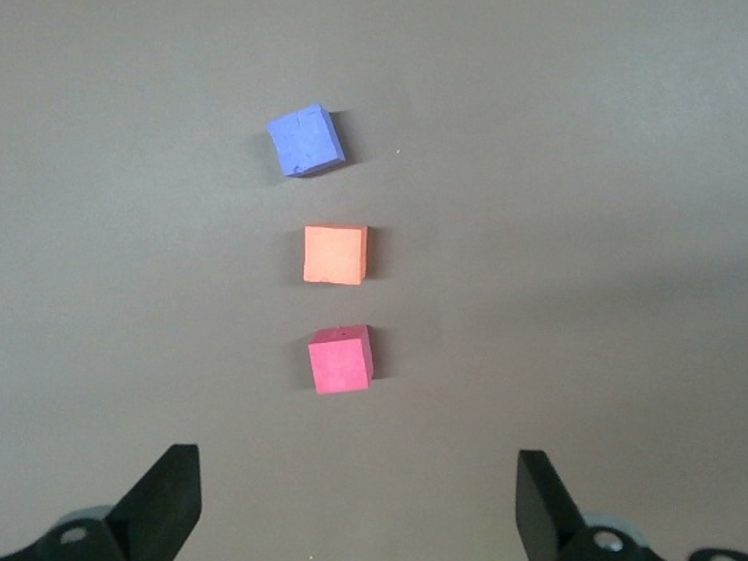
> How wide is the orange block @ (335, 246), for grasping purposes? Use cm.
6.5 cm
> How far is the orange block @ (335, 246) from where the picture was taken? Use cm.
57.9 cm
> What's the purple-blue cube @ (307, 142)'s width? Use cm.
6.4 cm
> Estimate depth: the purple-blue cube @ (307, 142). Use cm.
56.1 cm
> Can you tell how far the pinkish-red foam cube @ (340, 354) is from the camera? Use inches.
23.5 in
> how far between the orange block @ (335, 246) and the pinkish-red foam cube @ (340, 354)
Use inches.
4.7 in
